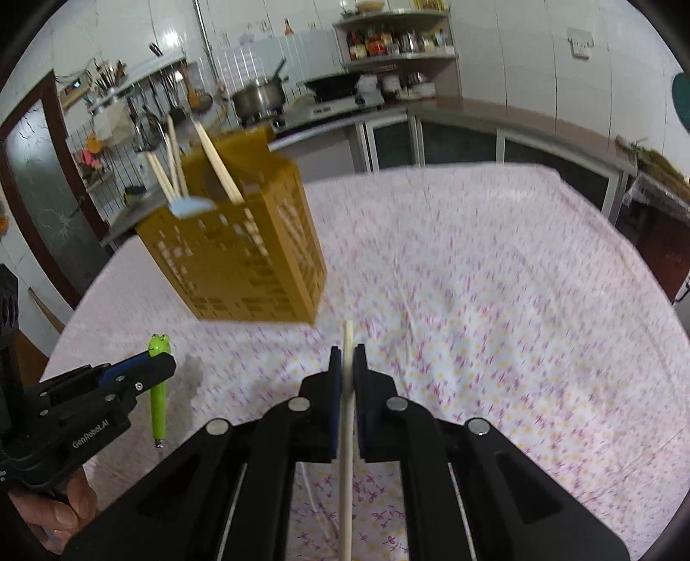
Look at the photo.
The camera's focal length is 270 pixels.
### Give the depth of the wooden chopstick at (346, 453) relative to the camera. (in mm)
100 millimeters

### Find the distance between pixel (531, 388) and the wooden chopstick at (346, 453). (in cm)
15.0 centimeters

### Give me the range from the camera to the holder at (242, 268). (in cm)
20.8 centimeters

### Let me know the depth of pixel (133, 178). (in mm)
1026 millimeters

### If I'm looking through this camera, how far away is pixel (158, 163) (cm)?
21.6 centimeters

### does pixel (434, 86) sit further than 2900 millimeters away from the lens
no

